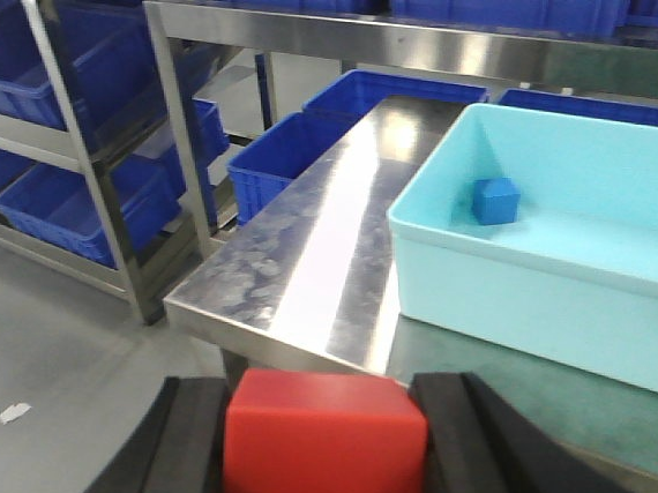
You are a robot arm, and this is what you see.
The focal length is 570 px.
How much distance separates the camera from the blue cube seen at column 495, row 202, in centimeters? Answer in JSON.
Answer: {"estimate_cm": 56.7}
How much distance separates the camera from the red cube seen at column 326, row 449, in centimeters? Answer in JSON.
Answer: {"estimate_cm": 9.6}
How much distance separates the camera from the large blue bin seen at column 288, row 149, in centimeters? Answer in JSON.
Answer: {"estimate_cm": 140.4}
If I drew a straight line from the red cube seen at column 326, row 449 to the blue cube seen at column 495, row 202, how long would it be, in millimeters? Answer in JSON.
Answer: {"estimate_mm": 510}
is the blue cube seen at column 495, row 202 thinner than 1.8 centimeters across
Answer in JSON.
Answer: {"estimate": false}
